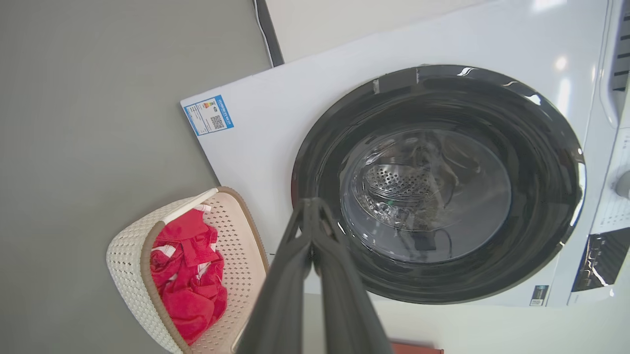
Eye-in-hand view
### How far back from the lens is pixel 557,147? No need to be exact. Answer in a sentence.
In camera coordinates, pixel 557,147 has a depth of 33 centimetres.

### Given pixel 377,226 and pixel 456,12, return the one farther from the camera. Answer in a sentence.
Checking pixel 377,226 against pixel 456,12, the farther from the camera turns out to be pixel 377,226.

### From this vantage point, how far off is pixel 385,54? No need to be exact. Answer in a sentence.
Pixel 385,54 lies at roughly 38 centimetres from the camera.

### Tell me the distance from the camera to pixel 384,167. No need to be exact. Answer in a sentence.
The scene depth at pixel 384,167 is 50 centimetres.

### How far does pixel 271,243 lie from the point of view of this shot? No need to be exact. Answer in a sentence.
From the look of it, pixel 271,243 is 65 centimetres from the camera.

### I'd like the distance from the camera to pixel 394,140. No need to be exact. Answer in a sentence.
The distance from the camera to pixel 394,140 is 45 centimetres.

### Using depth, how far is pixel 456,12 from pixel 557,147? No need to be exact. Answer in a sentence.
A string stretched from pixel 456,12 to pixel 557,147 would measure 24 centimetres.

